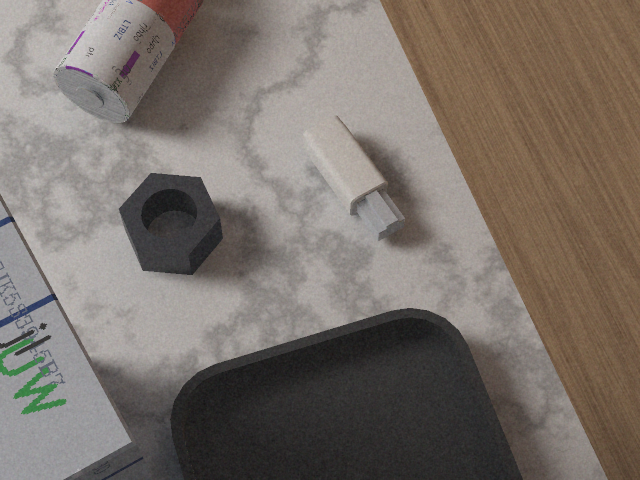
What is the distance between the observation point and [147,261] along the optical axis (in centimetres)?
43.9

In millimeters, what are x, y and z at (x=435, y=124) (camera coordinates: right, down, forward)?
(45, -45, 476)

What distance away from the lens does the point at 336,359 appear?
0.429 m

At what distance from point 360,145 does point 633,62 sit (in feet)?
0.563

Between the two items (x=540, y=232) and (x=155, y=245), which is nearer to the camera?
(x=540, y=232)

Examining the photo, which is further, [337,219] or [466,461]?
[337,219]

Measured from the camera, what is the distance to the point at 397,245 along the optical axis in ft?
1.485

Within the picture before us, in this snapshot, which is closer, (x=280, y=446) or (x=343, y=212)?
(x=280, y=446)

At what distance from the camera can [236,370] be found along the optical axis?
0.417 meters

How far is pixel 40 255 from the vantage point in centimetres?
45.0

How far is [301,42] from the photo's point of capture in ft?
1.618

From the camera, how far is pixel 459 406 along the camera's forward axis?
0.422m

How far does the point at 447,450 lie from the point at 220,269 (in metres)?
0.106

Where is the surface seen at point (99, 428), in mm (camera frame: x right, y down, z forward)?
(-46, 39, 251)

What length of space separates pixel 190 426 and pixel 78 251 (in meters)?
0.082

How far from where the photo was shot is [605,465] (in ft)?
1.349

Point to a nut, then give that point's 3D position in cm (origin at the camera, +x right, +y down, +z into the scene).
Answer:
[161, 201], at (-5.9, -1.4, 45.0)

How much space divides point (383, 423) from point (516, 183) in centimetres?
9.4
